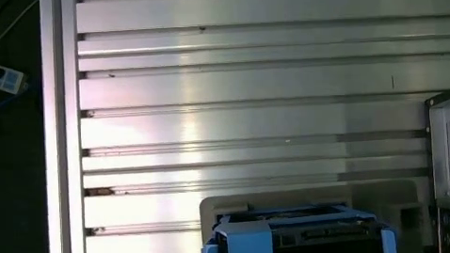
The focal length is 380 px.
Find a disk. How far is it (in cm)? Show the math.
Position in the image: (296, 245)
Edges: (203, 247), (394, 229)
Size in pixels = √((394 − 203)² + (247 − 229)²) = 192 px
Physical size ≈ 11.1 cm
Distance = focal length × physical size ÷ size in pixels = 380 × 11.1 ÷ 192 = 22.0 cm
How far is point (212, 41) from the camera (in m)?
0.387
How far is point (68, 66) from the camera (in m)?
0.380
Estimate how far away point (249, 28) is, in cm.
38.8
